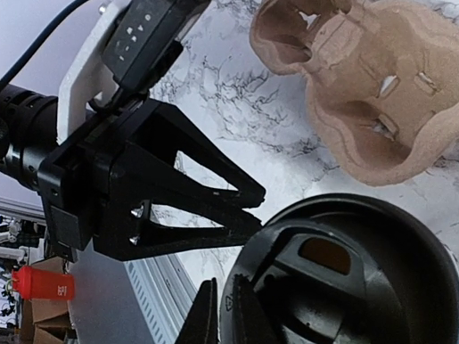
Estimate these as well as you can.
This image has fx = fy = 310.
**Question:** Current distance from fingertips to the brown pulp cup carrier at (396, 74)? (Unit: m)
**Answer:** ~0.183m

